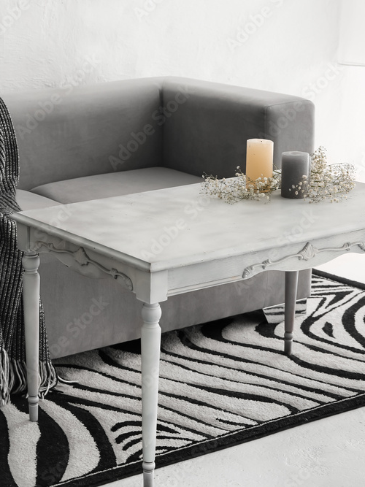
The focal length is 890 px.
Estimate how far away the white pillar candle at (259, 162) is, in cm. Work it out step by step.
Edge pixels: (254, 138), (253, 184)
Actual span ~ 11.2 cm
Span in pixels = sqrt((254 - 253)**2 + (184 - 138)**2) = 46 px
Depth = focal length * actual span / span in pixels = 890 * 11.2 / 46 = 216.7 cm
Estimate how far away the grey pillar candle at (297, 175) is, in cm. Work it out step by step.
Edge pixels: (296, 151), (294, 199)
Actual span ~ 11.3 cm
Span in pixels = sqrt((296 - 294)**2 + (199 - 151)**2) = 48 px
Depth = focal length * actual span / span in pixels = 890 * 11.3 / 48 = 209.5 cm
